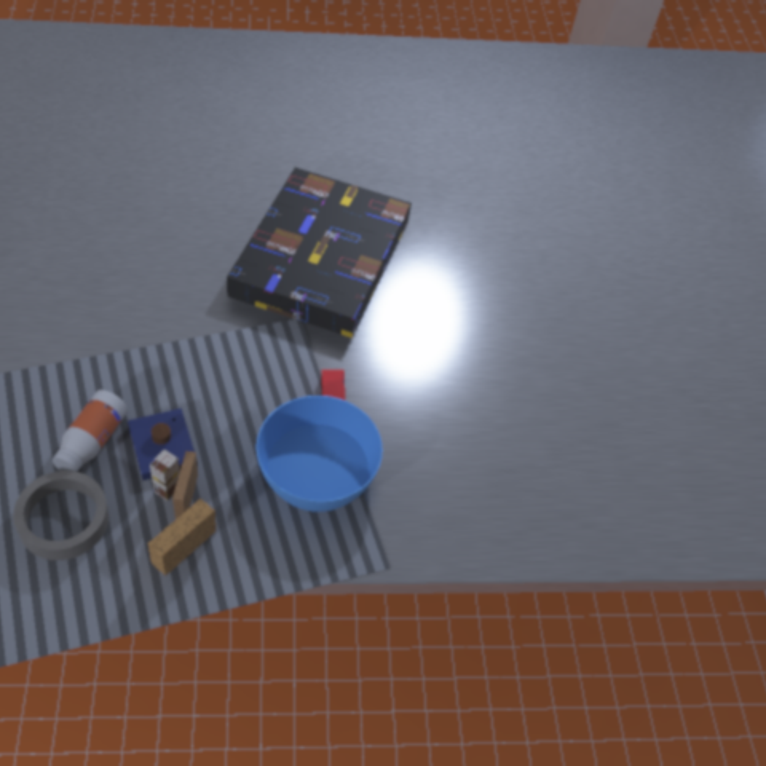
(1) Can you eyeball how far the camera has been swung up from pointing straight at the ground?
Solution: 37°
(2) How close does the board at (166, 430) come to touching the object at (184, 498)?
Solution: 0.006 m
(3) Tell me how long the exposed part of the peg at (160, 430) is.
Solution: 0.013 m
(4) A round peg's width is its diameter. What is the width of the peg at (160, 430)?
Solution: 0.022 m
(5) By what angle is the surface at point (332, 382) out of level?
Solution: 0°
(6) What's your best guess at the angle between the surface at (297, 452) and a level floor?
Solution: 0°
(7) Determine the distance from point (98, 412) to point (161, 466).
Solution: 0.116 m
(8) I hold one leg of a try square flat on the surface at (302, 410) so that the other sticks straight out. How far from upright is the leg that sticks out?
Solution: 75°
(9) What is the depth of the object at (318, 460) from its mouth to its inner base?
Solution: 0.041 m
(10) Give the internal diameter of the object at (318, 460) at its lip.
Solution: 0.138 m
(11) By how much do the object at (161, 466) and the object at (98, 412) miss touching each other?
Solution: 0.077 m
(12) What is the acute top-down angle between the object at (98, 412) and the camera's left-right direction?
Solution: 68°
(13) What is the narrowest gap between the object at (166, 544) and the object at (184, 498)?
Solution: 0.010 m
